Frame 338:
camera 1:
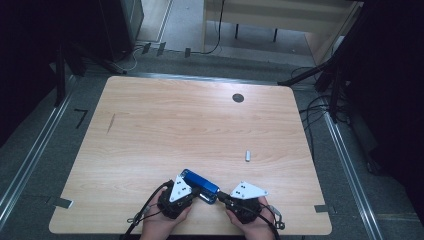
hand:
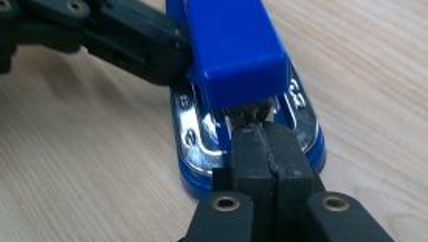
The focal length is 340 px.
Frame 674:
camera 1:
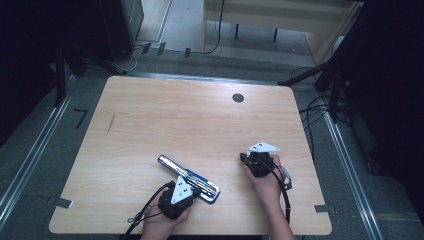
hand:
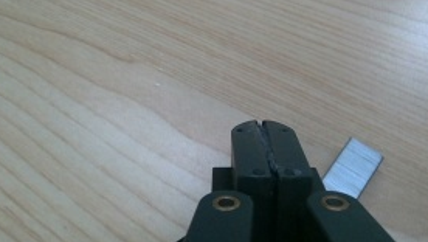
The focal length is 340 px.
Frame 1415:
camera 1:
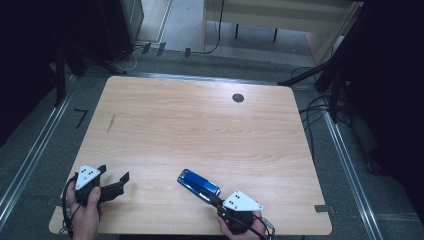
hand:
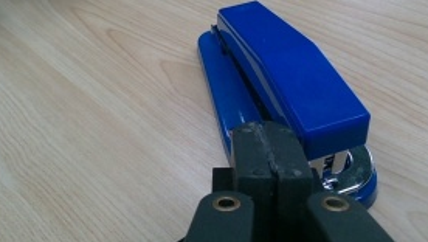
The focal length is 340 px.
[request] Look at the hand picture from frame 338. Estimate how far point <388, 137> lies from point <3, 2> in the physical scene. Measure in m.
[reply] 0.144
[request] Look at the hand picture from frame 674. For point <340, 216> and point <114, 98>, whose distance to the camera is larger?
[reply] point <114, 98>
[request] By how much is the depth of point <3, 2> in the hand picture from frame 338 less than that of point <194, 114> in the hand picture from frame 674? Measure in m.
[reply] 0.025
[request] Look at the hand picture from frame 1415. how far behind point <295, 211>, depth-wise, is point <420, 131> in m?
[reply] 0.083
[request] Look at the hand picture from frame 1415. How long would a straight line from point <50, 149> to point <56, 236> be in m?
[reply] 0.051
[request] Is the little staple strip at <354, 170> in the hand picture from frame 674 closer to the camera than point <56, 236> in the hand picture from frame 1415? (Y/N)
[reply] Y
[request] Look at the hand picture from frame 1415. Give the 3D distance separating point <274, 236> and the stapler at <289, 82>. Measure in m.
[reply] 0.045
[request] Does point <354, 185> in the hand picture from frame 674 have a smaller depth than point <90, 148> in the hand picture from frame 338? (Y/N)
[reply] Y
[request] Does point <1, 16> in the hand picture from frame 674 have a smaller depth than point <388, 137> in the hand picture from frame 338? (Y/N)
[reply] N
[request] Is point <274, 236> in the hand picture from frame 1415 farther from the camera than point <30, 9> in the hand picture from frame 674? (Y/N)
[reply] N
